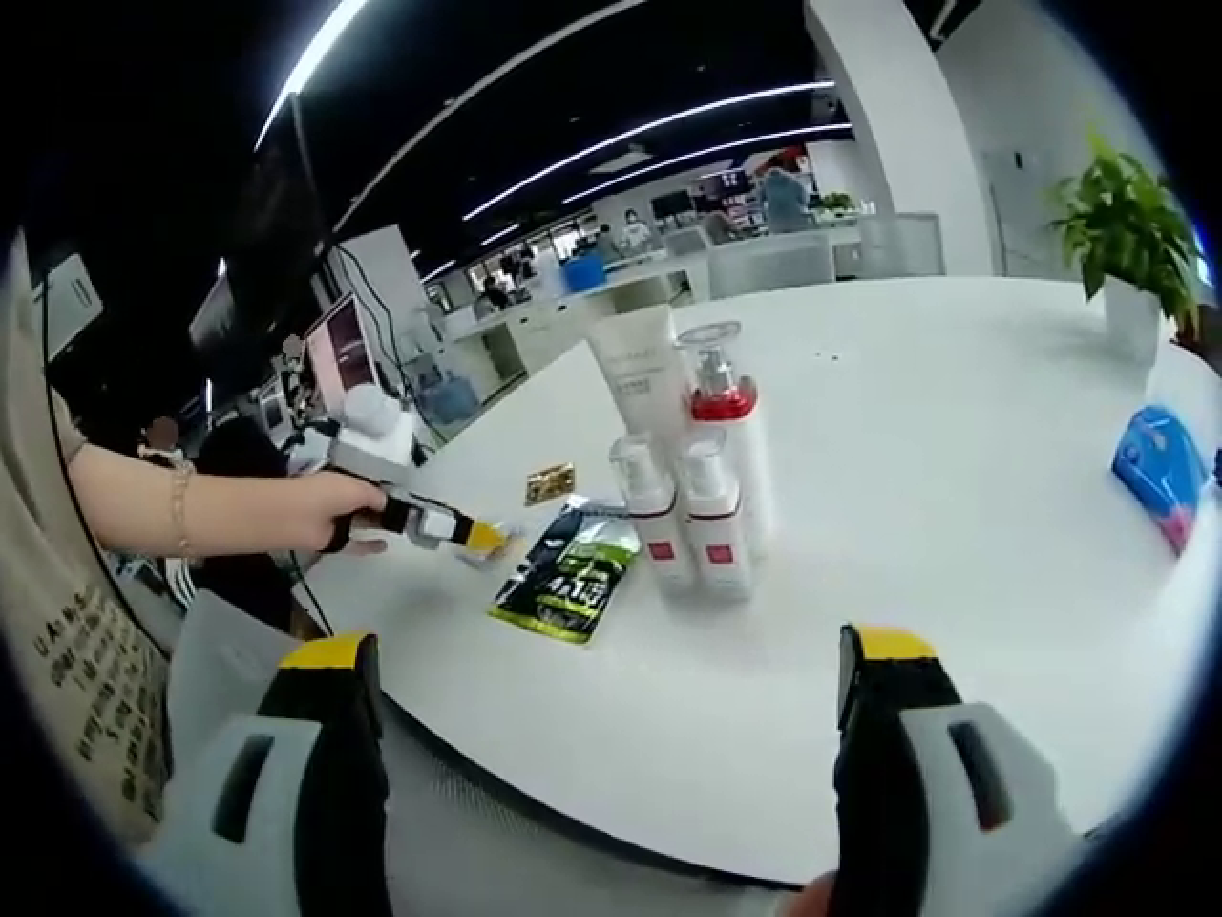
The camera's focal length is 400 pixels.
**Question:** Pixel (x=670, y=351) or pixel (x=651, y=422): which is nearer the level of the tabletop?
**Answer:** Pixel (x=651, y=422).

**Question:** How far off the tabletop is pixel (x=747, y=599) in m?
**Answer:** 0.000 m.

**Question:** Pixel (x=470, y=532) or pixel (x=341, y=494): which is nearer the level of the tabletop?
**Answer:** Pixel (x=470, y=532).

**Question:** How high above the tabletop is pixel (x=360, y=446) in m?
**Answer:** 0.170 m.

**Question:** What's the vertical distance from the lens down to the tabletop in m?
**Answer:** 0.227 m.

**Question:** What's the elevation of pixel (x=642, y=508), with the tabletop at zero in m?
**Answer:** 0.087 m.

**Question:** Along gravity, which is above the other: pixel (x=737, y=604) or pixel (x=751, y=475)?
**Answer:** Pixel (x=751, y=475).

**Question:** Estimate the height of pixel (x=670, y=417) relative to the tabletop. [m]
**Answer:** 0.118 m.

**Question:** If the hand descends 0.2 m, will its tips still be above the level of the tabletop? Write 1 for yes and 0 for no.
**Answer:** 0.

